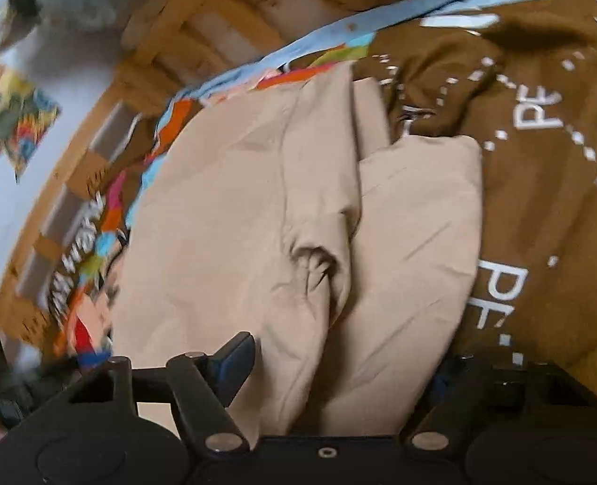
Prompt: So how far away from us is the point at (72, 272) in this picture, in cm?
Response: 71.5

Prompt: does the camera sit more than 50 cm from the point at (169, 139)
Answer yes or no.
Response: yes

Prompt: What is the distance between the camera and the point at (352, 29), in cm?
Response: 36.0

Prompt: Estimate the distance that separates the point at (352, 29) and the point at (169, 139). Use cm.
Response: 43.9

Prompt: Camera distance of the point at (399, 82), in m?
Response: 0.222

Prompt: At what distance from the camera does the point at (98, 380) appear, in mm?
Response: 74

